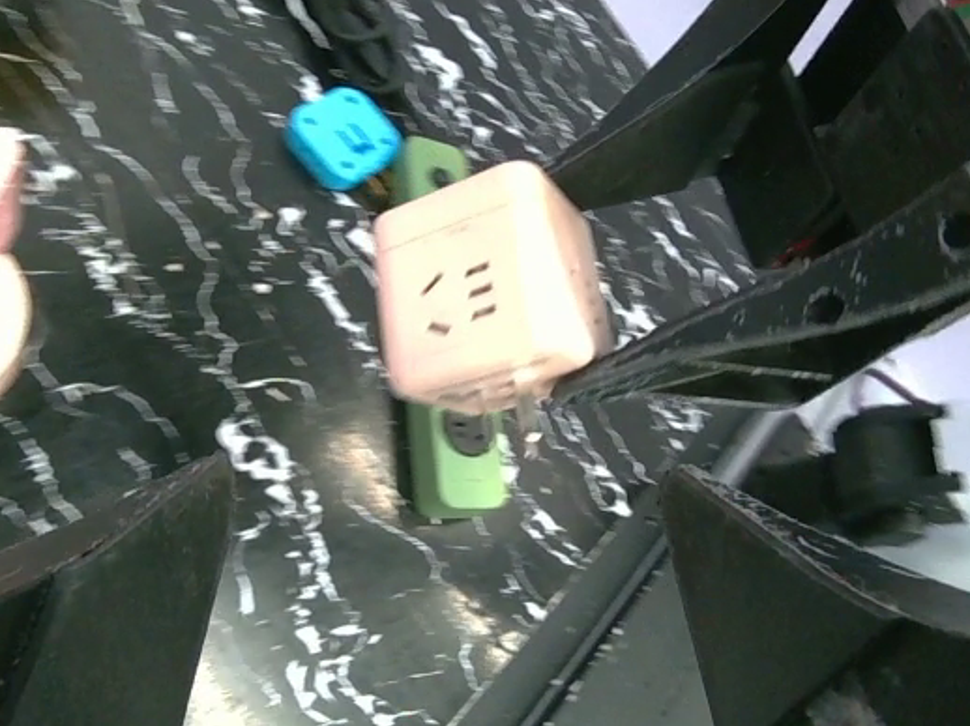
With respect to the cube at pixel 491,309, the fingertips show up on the left side of the frame.
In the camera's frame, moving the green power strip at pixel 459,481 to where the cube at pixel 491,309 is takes 0.9cm right, 7.6cm up and 21.4cm back.
